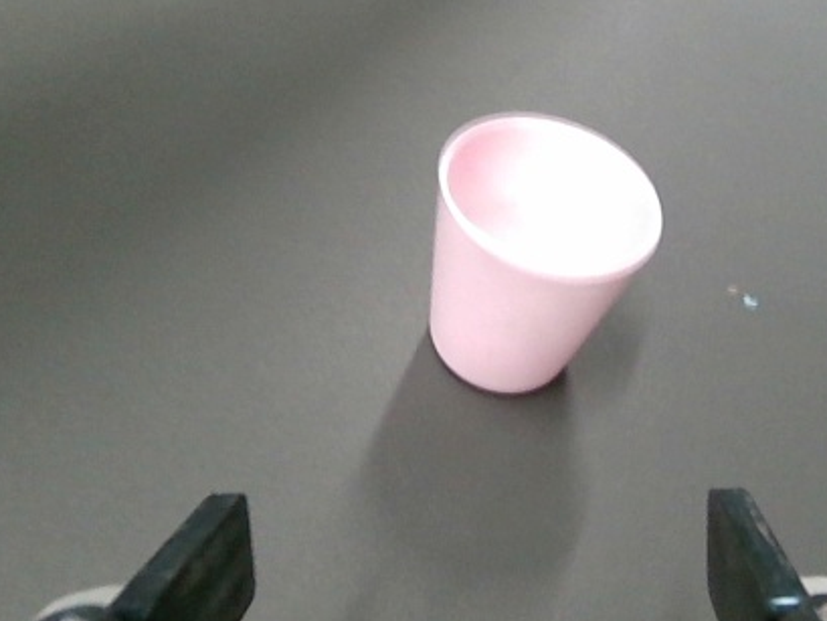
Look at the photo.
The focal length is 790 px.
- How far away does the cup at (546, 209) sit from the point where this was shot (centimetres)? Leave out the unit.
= 29.3
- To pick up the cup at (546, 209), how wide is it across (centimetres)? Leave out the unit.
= 6.9
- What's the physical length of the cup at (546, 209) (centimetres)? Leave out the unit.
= 10.0
